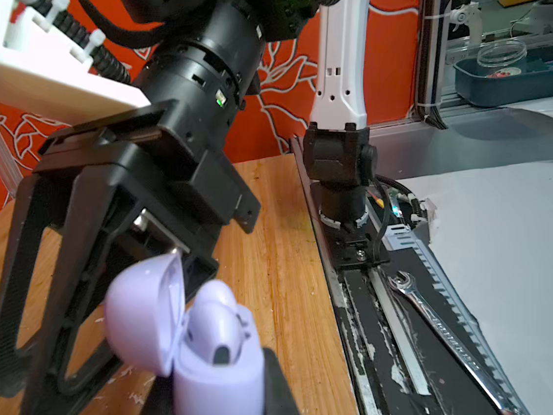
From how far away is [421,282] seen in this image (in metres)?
0.430

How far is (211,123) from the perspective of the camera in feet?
0.501

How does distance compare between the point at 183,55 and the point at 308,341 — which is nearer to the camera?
the point at 183,55

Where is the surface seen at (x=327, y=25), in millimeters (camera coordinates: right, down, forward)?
(59, -207, 402)

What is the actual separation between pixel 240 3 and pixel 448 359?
0.345 meters

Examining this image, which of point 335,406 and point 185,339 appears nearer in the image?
point 185,339

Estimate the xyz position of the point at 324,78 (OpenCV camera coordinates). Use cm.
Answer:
(5.6, -15.1, 41.8)

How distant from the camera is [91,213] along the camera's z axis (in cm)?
9.8

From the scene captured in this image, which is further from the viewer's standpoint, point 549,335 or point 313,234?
point 313,234

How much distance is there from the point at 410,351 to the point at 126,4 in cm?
37.5

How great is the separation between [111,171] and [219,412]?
71 millimetres

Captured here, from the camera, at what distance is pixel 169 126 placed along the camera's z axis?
102mm

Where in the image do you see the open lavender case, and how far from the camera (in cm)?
(215, 386), 6.7 cm

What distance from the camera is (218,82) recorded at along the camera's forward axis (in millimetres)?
158

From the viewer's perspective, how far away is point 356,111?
41.5 centimetres

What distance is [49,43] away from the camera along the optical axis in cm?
10.4

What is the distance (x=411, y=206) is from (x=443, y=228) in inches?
2.13

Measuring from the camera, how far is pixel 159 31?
0.161 m
